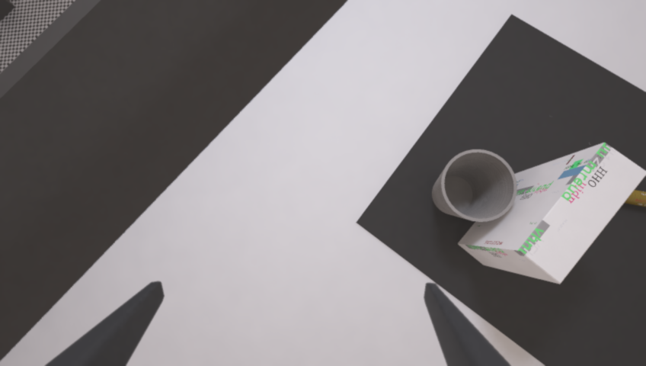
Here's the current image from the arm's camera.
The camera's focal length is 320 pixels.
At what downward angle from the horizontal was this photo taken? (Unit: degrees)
80 deg.
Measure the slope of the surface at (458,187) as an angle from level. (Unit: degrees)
0 deg.
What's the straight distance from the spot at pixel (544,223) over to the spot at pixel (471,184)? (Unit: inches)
6 in.
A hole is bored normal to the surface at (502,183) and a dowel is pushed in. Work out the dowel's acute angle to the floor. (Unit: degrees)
8 deg.
